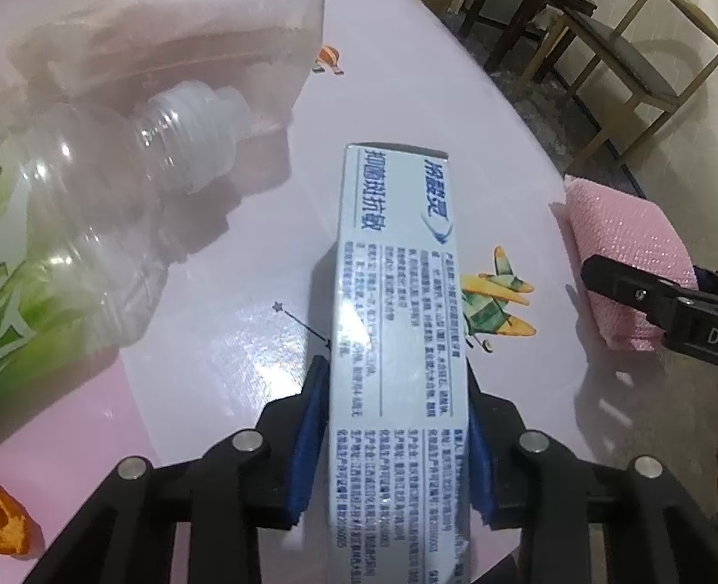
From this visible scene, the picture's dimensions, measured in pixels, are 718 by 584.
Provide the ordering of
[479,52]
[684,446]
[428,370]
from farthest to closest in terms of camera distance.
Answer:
[479,52], [684,446], [428,370]

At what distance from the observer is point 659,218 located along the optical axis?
0.184m

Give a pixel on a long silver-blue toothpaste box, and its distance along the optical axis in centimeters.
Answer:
[397,356], 9.3 centimeters

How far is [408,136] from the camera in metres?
0.210

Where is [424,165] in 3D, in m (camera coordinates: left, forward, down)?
(-0.020, 0.115, -0.039)

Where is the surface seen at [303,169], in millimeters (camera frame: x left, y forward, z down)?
(27, 178, -58)

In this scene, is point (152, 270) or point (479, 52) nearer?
point (152, 270)

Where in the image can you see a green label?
(3, 260)

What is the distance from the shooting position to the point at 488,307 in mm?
171

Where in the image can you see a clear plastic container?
(155, 25)

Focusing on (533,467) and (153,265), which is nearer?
(533,467)

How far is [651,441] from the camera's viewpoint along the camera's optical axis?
0.723 meters

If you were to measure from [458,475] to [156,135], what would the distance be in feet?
0.441

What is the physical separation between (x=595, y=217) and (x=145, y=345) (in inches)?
8.46

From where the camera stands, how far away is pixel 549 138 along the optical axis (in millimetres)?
1130

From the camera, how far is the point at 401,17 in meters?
0.292

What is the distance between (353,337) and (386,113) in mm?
169

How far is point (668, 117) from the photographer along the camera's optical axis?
889 mm

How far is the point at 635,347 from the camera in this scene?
0.530 feet
